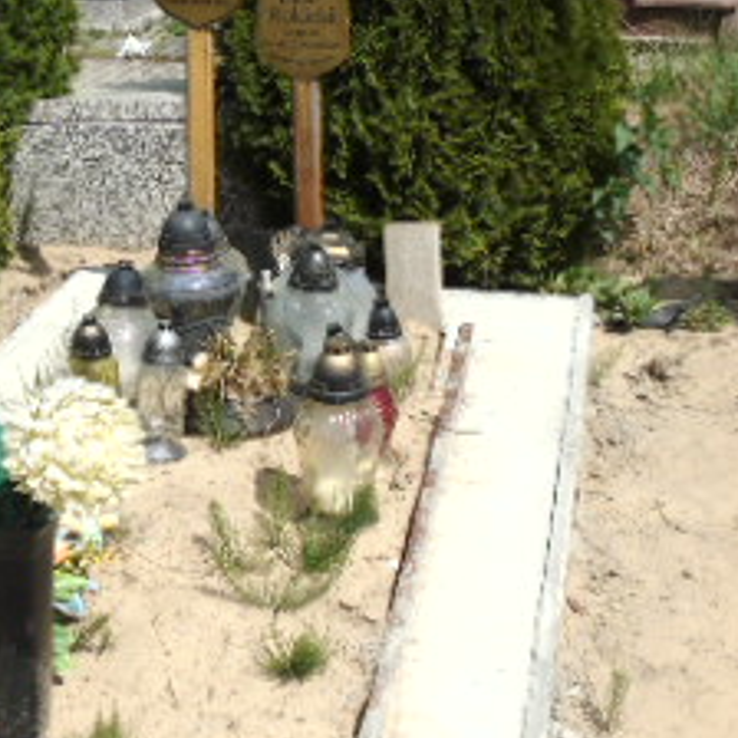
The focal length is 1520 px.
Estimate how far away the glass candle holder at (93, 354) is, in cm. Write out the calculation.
Edges: (86, 314), (109, 387)
Real size ≈ 14.3 cm
Apparent size = √((109 − 86)² + (387 − 314)²) = 77 px
Distance from the camera = focal length × real size / apparent size = 1520 × 14.3 / 77 = 282.3 cm
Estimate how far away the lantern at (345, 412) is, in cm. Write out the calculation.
Edges: (327, 336), (351, 512)
Real size ≈ 29.2 cm
Apparent size = √((351 − 327)² + (512 − 336)²) = 178 px
Distance from the camera = focal length × real size / apparent size = 1520 × 29.2 / 178 = 249.3 cm
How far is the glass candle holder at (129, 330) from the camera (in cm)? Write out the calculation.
Edges: (106, 273), (136, 394)
Real size ≈ 23.7 cm
Apparent size = √((136 − 106)² + (394 − 273)²) = 125 px
Distance from the camera = focal length × real size / apparent size = 1520 × 23.7 / 125 = 288.2 cm
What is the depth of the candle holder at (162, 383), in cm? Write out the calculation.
Edges: (165, 319), (157, 464)
Real size ≈ 25.5 cm
Apparent size = √((165 − 157)² + (464 − 319)²) = 145 px
Distance from the camera = focal length × real size / apparent size = 1520 × 25.5 / 145 = 267.3 cm
